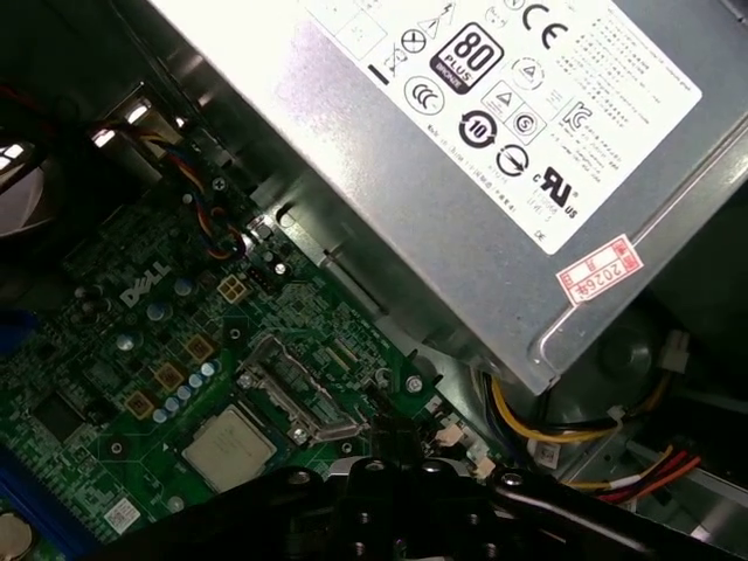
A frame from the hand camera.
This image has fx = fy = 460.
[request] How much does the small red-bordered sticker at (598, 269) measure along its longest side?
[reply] approx. 15 mm
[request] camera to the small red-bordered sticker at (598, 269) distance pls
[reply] approx. 82 mm
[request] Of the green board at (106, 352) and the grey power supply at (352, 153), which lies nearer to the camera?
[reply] the grey power supply
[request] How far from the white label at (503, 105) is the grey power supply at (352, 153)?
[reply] approx. 28 mm
